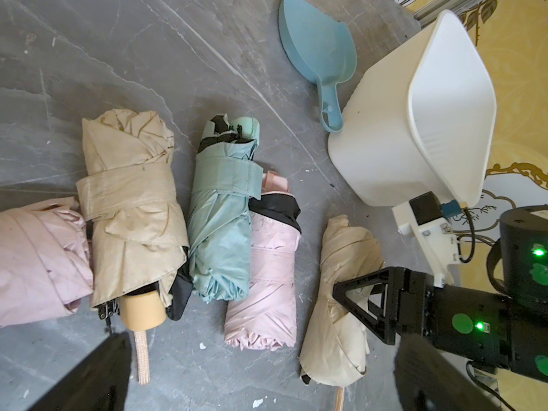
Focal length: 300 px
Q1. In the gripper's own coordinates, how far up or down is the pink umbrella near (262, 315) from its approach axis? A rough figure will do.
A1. down 14 cm

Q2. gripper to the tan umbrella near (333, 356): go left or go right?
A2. right

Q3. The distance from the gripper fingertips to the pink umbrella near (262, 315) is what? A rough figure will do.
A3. approx. 19 cm

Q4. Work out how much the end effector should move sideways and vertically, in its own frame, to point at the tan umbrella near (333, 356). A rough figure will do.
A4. right 8 cm / down 20 cm

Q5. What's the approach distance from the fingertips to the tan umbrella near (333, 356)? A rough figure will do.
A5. approx. 14 cm

